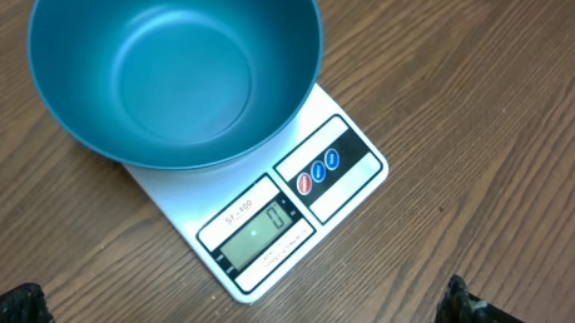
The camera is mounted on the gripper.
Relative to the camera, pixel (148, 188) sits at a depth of 11.1 inches.
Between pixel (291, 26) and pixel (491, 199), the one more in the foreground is pixel (291, 26).
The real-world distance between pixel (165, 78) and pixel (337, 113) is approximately 5.2 inches.
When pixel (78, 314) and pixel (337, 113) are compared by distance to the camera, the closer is pixel (78, 314).
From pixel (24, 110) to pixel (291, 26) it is 8.5 inches.
